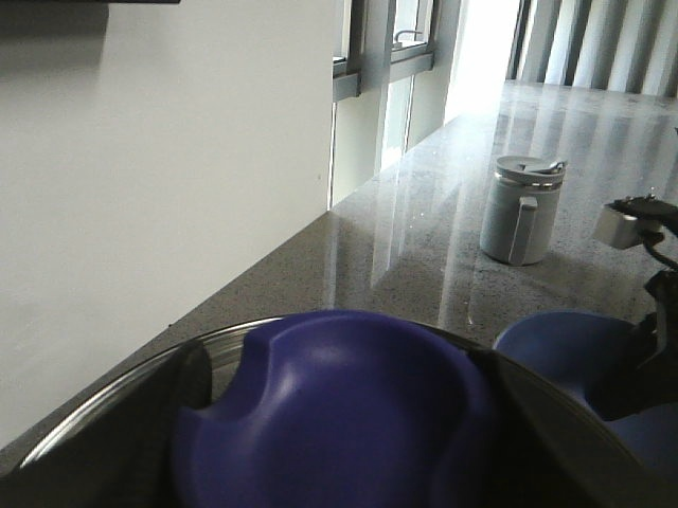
(1) From this vantage point, how far off is point [329, 403], in inches?
Solution: 3.6 inches
(2) From this vantage point, how far off is point [88, 163], in inches?
Solution: 14.8 inches
(3) From this vantage point, how far off is point [93, 379], in inches?
Solution: 16.9 inches
(4) From this vantage point, how far off is point [227, 439], in inches?
Solution: 3.2 inches
(5) From this vantage point, how far off is point [67, 234], in inches?
Solution: 14.7 inches
(6) From this vantage point, how far off is point [328, 418], in inches?
Solution: 3.6 inches
